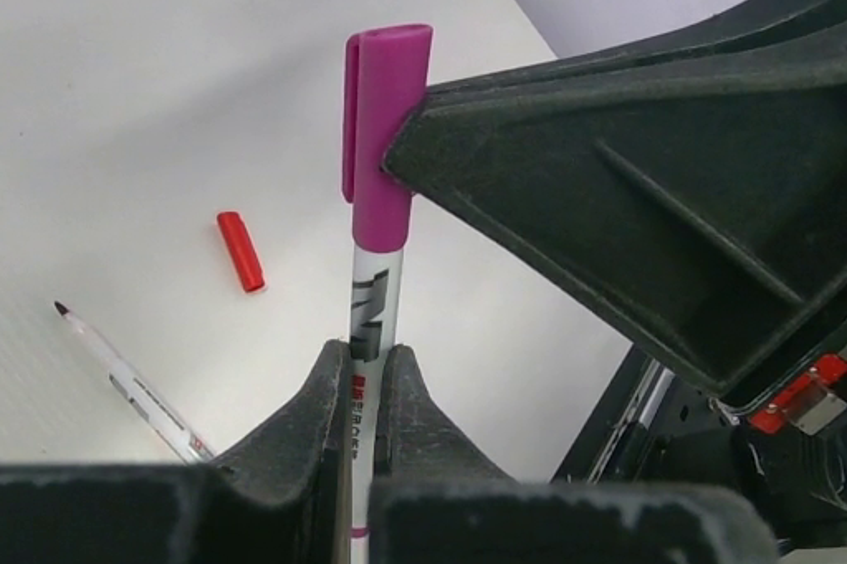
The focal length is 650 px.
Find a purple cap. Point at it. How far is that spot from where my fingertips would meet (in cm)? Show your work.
Where the fingertips would meet: at (407, 364), depth ≈ 14.9 cm
Purple cap: at (387, 62), depth ≈ 10.2 cm
Ahead = object depth − fingertip depth = 10.2 − 14.9 = -4.7 cm
Right of the fingertips ≈ -0.3 cm
Down from the fingertips ≈ -5.3 cm
Distance = √(ahead² + right² + down²) = √((-4.7)² + (-0.3)² + (-5.3)²) = 7.1 cm
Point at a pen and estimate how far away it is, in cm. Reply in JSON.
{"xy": [151, 409], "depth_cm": 27.7}
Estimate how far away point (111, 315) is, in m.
0.284
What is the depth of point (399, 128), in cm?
10.9
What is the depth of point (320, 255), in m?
0.362
